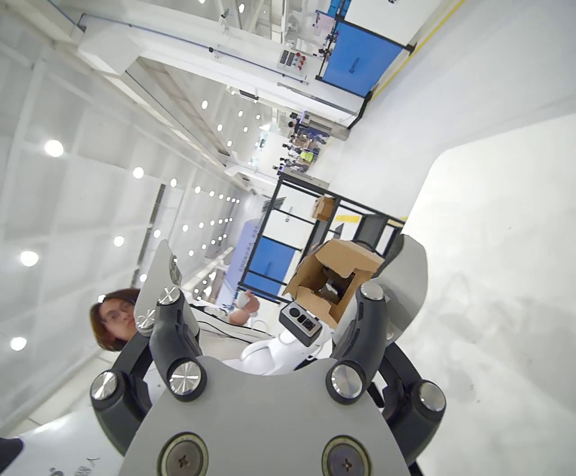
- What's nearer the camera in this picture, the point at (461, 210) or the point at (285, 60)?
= point at (461, 210)
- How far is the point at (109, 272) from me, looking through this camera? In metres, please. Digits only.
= 4.18
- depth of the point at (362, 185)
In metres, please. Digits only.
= 2.94
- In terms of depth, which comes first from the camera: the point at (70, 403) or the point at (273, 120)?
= point at (70, 403)
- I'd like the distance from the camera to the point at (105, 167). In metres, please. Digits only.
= 3.57
